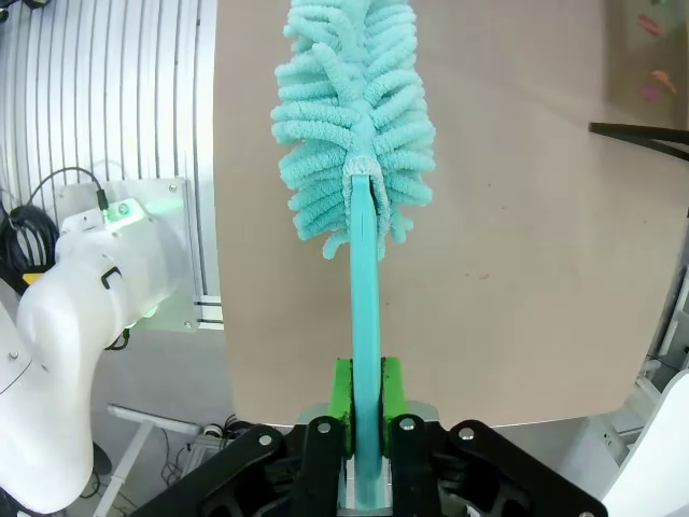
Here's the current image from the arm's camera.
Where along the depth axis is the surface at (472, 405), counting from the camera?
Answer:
That's 47.1 cm.
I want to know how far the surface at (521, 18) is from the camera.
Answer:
Depth: 30.8 cm.
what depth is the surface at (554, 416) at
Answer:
48.4 cm from the camera.
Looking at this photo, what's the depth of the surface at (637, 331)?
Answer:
Maybe 43.4 cm.
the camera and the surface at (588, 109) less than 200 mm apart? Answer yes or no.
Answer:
no
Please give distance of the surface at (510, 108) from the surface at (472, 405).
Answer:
That's roughly 36.4 cm.
